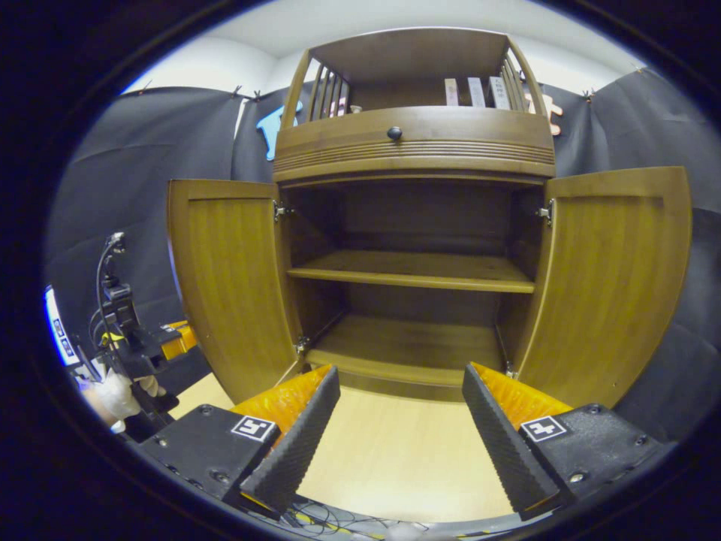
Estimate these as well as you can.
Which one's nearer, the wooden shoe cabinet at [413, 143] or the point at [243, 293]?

the wooden shoe cabinet at [413, 143]

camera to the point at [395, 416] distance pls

48.9 cm

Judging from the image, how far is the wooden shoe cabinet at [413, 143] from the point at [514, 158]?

17.7 cm

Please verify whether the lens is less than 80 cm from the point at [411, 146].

yes

